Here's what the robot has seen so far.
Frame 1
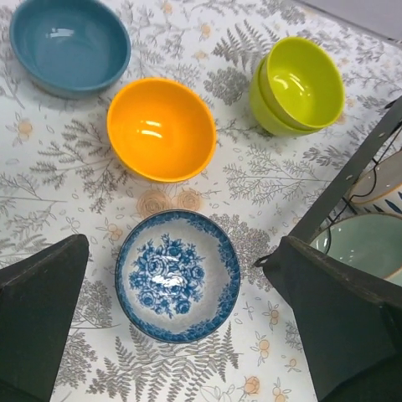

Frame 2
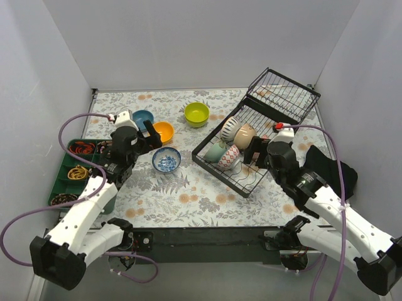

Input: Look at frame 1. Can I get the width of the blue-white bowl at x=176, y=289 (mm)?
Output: 118 millimetres
